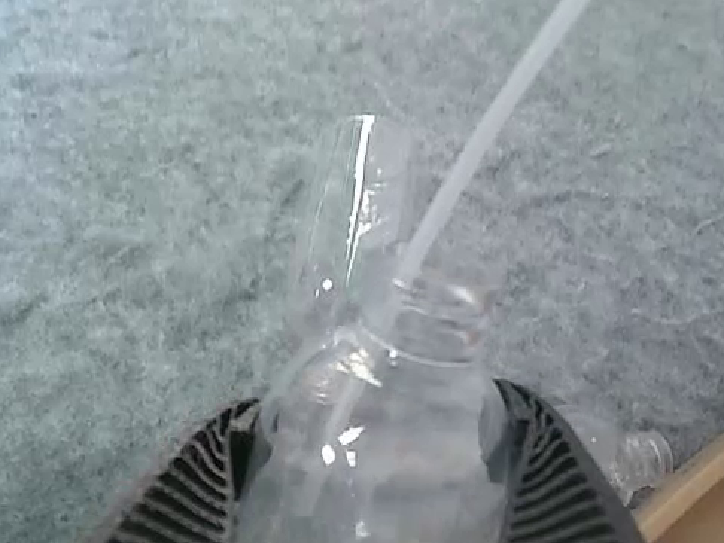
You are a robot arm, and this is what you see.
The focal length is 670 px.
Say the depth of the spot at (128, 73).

about 0.327 meters

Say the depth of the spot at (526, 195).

about 0.318 meters

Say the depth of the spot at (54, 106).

about 0.308 meters

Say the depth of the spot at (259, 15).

about 0.366 meters

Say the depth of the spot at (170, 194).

about 0.288 meters

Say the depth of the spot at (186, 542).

about 0.088 meters

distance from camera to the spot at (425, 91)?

about 0.350 meters

